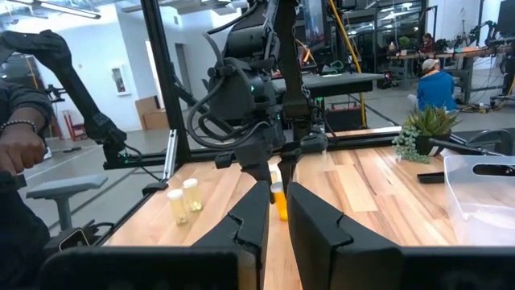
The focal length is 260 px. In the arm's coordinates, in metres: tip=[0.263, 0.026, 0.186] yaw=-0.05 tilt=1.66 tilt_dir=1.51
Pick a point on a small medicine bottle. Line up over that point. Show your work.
Small medicine bottle: pixel (190, 184)
Going straight down, the gripper lands: below the image
Gap right in the image ≈ -0.157 m
Gap up in the image ≈ 0.365 m
Image right, in the arm's axes = (cos(yaw), sin(yaw)) = (cos(-0.05), sin(-0.05)) = (0.999, -0.050)
Image up, in the arm's axes = (-sin(yaw), cos(yaw)) = (0.050, 0.999)
Move = gap right × image right + gap up × image up = -0.157 × (0.999, -0.050) + 0.365 × (0.050, 0.999) = (-0.139, 0.372) m
Target = tip + move = (0.263, 0.026) + (-0.139, 0.372) = (0.124, 0.398) m
Distance to move = √((-0.139)² + 0.372²) = 0.397 m
Lined up already (within 0.02 m)? 0.397 ≥ 0.02, so no
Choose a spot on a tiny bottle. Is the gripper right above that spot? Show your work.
Tiny bottle: pixel (276, 188)
Going straight down, the gripper lands: below the image
Gap right in the image ≈ 0.005 m
Gap up in the image ≈ 0.299 m
Image right, in the arm's axes = (cos(yaw), sin(yaw)) = (cos(-0.05), sin(-0.05)) = (0.999, -0.050)
Image up, in the arm's axes = (-sin(yaw), cos(yaw)) = (0.050, 0.999)
Move = gap right × image right + gap up × image up = 0.005 × (0.999, -0.050) + 0.299 × (0.050, 0.999) = (0.020, 0.298) m
Target = tip + move = (0.263, 0.026) + (0.020, 0.298) = (0.283, 0.324) m
Distance to move = √(0.020² + 0.298²) = 0.299 m
Lined up (within 0.02 m)? 0.299 ≥ 0.02, so no
